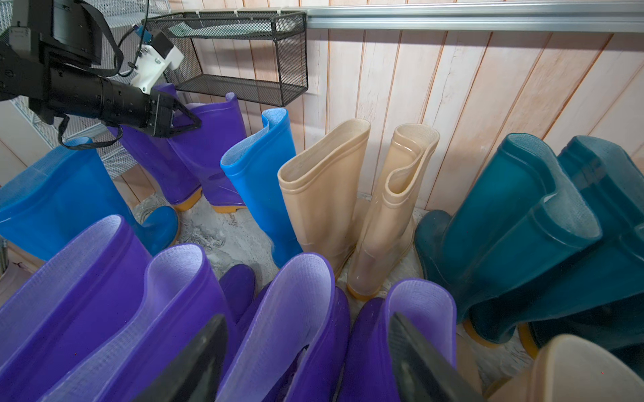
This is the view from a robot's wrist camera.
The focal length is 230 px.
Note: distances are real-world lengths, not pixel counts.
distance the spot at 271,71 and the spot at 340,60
19.6 centimetres.
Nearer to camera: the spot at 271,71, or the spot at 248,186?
The spot at 248,186.
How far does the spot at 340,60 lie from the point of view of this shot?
50.3 centimetres.
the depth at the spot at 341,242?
39.9 centimetres.
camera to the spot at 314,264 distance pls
17.8 centimetres.
